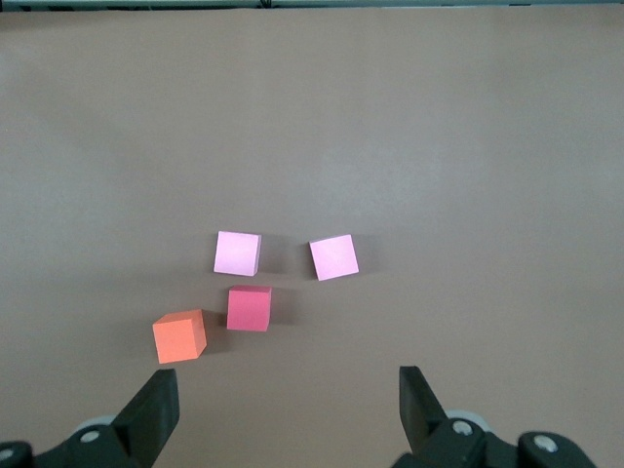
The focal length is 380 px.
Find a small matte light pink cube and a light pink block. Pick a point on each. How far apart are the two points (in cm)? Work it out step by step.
Small matte light pink cube: pixel (332, 253), depth: about 56.9 cm
Light pink block: pixel (237, 257), depth: about 56.6 cm
Difference across the image: about 14.3 cm
Depth difference = 56.9 - 56.6 = 0.3 cm
Straight-line distance = sqrt(difference across the image^2 + depth difference^2) = sqrt(14.3^2 + 0.3^2) = 14.3 cm
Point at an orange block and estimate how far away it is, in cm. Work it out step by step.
Location: (178, 331)
Edges: (155, 340), (205, 332)
Size in the image = sqrt((205 - 155)^2 + (340 - 332)^2) = 51 px
Physical size: about 7.5 cm
Depth = focal length * physical size / size in the image = 380 * 7.5 / 51 = 55.9 cm
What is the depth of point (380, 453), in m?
0.645
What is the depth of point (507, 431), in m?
0.647
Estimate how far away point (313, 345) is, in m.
0.635
